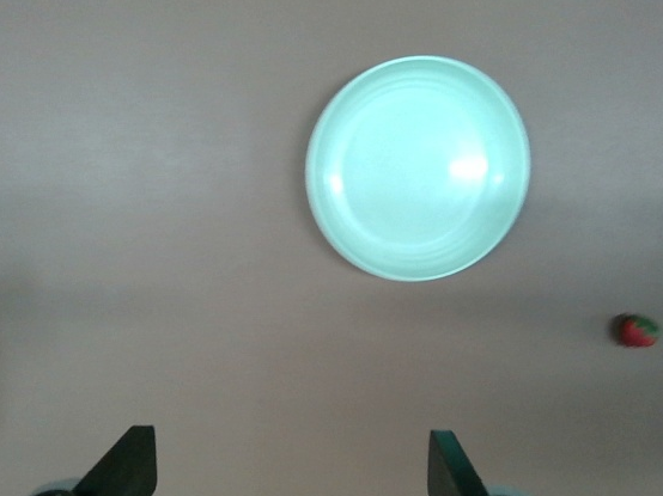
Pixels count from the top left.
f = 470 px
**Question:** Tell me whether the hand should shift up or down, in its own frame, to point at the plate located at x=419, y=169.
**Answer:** up

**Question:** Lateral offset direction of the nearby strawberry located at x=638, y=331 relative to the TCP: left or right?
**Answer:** right

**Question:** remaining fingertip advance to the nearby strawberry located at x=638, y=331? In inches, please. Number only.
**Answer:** 11.4

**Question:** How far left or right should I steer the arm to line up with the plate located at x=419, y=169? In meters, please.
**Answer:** 0.102 right

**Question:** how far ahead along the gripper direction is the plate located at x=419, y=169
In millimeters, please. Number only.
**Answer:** 287

